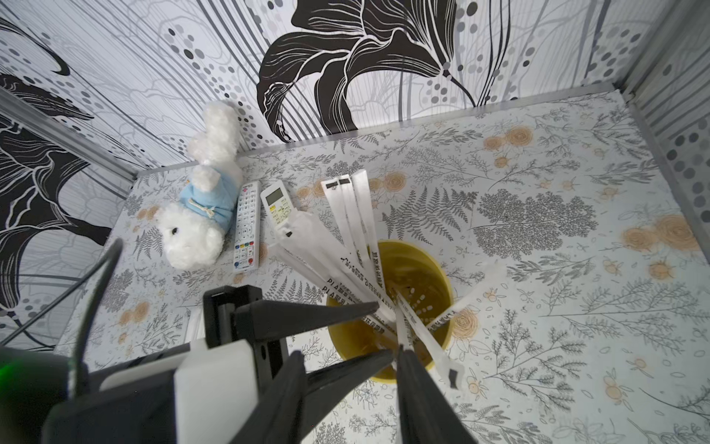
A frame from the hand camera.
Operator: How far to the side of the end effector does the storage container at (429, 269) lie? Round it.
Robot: Roughly 0.07 m right for the storage container at (429, 269).
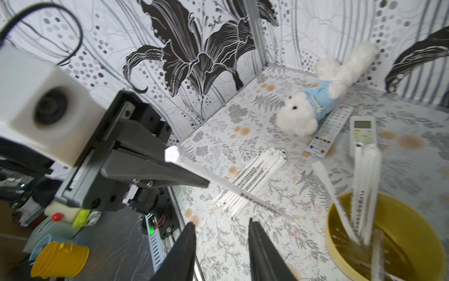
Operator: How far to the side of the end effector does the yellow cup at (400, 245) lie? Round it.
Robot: Roughly 0.29 m right for the yellow cup at (400, 245).
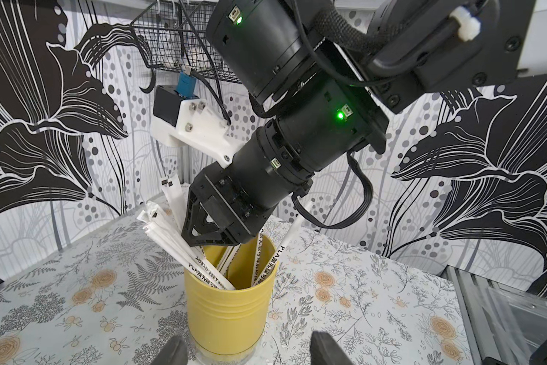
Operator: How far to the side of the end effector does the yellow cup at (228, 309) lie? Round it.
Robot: Roughly 0.02 m left for the yellow cup at (228, 309).
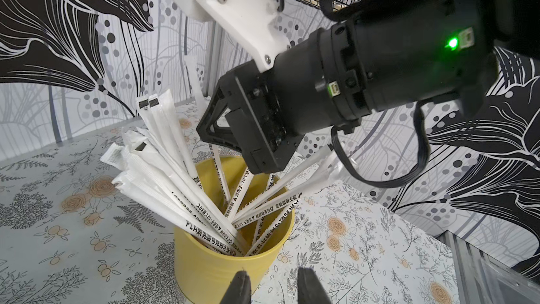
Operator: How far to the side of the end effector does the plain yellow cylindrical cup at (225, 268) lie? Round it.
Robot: Roughly 0.04 m left for the plain yellow cylindrical cup at (225, 268).
